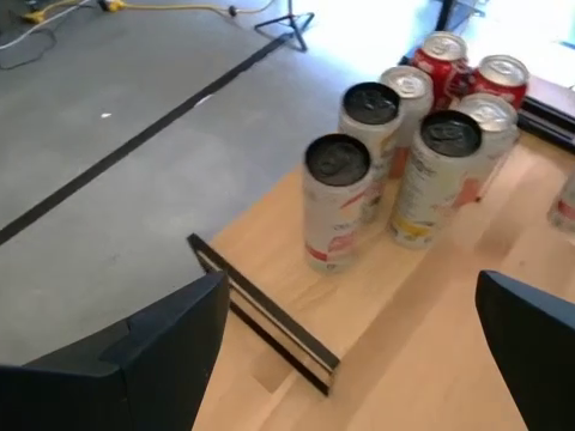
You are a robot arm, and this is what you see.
Work out which of point (38, 128) and the bare strip at pixel (429, 313) is closer to the camera. Answer in JSON.
=> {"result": "bare strip at pixel (429, 313)"}
Work out which of point (68, 28) and point (54, 174) is closer to the camera. Answer in JSON.
=> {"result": "point (54, 174)"}
Work out which of point (548, 399) and point (272, 30) is closer to the camera. Answer in JSON.
=> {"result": "point (548, 399)"}
